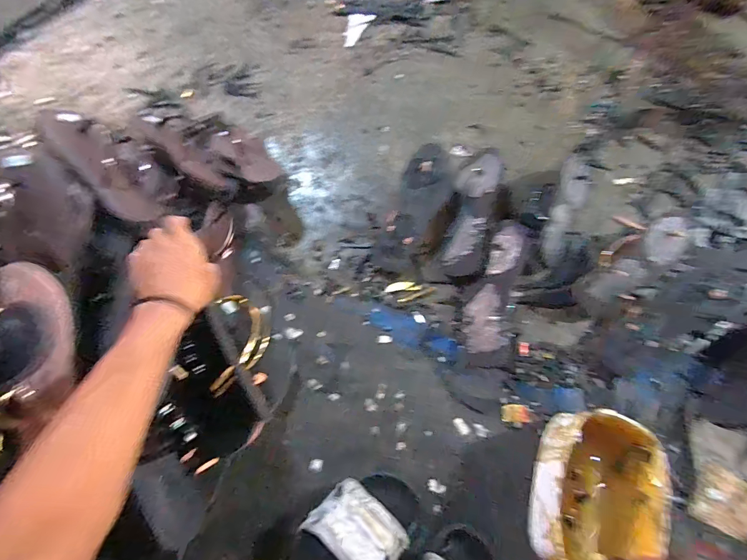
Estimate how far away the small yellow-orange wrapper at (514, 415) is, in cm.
55.2
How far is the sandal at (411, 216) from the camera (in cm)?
65.5
